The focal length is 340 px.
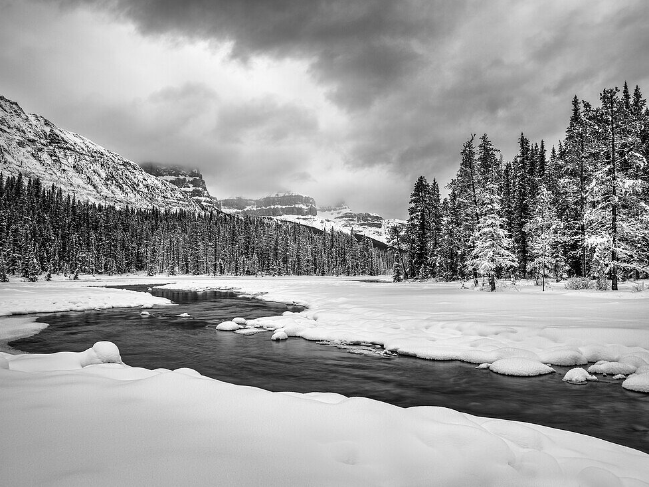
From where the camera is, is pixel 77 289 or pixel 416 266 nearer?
pixel 77 289

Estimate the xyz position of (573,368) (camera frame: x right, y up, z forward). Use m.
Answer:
(6.96, -3.49, 9.45)

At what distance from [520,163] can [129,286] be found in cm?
6272

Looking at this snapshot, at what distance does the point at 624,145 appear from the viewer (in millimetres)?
24354

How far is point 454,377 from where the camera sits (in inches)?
367

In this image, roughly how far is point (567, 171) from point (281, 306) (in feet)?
115

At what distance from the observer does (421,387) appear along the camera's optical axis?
8.58 m

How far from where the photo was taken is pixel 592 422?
6.44 m

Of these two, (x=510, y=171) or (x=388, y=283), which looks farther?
(x=388, y=283)

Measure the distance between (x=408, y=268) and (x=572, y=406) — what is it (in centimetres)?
4962

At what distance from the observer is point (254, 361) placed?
11.3 m

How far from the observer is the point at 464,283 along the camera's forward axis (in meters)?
37.9

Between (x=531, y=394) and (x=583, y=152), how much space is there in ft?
96.0

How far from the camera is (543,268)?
35523 mm

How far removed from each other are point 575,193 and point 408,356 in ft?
98.9

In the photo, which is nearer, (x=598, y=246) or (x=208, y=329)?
(x=208, y=329)

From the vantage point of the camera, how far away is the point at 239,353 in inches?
492

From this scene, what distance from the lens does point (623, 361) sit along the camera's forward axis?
935cm

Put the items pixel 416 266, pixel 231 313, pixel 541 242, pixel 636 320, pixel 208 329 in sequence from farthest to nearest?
pixel 416 266, pixel 541 242, pixel 231 313, pixel 208 329, pixel 636 320

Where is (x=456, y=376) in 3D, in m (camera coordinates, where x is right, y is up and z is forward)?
(3.67, -3.71, 9.44)

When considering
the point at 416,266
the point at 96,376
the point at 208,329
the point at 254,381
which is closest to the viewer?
the point at 96,376

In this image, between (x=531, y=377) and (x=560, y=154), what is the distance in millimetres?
47426

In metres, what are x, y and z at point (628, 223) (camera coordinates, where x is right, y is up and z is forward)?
(21.37, 1.39, 23.82)
